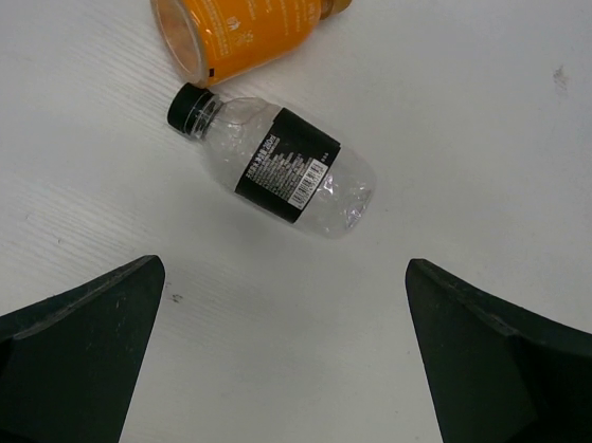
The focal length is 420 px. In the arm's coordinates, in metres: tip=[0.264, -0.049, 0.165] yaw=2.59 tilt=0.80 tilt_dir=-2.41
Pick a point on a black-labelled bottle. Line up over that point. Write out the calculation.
Black-labelled bottle: pixel (283, 170)
Going straight down, the gripper lands at: (233, 216)
Gap right in the picture ≈ 0.022 m
Gap up in the picture ≈ 0.032 m
Picture right, in the arm's axes = (cos(yaw), sin(yaw)) = (cos(2.59), sin(2.59)) = (-0.852, 0.524)
Picture up, in the arm's axes = (-sin(yaw), cos(yaw)) = (-0.524, -0.852)
Move = gap right × picture right + gap up × picture up = 0.022 × (-0.852, 0.524) + 0.032 × (-0.524, -0.852) = (-0.036, -0.016) m
Target = tip + move = (0.264, -0.049) + (-0.036, -0.016) = (0.228, -0.065) m
Distance to move = √((-0.036)² + (-0.016)²) = 0.039 m
Lined up already (within 0.02 m)? 0.039 ≥ 0.02, so no
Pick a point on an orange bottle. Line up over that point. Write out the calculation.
Orange bottle: pixel (246, 12)
Going straight down, the gripper lands at: (233, 216)
Gap right in the picture ≈ -0.001 m
Gap up in the picture ≈ 0.114 m
Picture right, in the arm's axes = (cos(yaw), sin(yaw)) = (cos(2.59), sin(2.59)) = (-0.852, 0.524)
Picture up, in the arm's axes = (-sin(yaw), cos(yaw)) = (-0.524, -0.852)
Move = gap right × picture right + gap up × picture up = -0.001 × (-0.852, 0.524) + 0.114 × (-0.524, -0.852) = (-0.059, -0.098) m
Target = tip + move = (0.264, -0.049) + (-0.059, -0.098) = (0.205, -0.147) m
Distance to move = √((-0.059)² + (-0.098)²) = 0.114 m
Lined up already (within 0.02 m)? 0.114 ≥ 0.02, so no
